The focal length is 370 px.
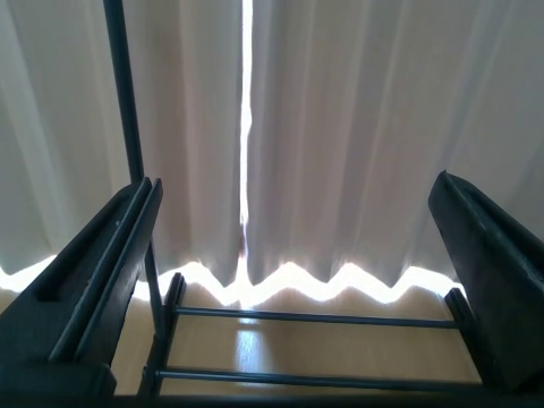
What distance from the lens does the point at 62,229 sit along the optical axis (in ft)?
2.946

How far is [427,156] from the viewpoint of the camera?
2.509 feet

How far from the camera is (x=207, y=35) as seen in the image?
24.99 inches

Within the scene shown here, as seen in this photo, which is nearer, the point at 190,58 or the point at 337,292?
the point at 190,58

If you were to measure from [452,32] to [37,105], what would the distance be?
758mm

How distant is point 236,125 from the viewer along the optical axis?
0.707 m

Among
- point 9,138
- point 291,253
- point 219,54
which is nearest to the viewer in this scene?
point 219,54

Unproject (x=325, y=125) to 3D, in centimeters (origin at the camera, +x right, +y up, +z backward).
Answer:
(10.8, 15.9, -74.2)

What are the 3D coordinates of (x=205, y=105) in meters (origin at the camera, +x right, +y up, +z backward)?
(-0.129, 0.193, -0.722)

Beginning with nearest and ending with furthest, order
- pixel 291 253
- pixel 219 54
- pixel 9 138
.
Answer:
pixel 219 54, pixel 9 138, pixel 291 253

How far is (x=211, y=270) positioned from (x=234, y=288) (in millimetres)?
77

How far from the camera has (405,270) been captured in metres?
0.970

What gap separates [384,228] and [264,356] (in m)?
0.414

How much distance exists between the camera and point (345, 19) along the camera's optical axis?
24.54 inches

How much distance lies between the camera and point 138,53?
25.24 inches

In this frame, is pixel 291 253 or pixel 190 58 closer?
pixel 190 58

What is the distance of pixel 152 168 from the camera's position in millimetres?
792

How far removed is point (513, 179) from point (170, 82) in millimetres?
758

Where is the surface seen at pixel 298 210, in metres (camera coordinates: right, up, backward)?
(0.064, -0.014, -0.887)

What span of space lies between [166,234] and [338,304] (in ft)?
1.564

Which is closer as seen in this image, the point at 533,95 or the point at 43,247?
the point at 533,95

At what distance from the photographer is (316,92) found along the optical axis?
2.354 ft

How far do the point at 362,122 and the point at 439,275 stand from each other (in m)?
0.528
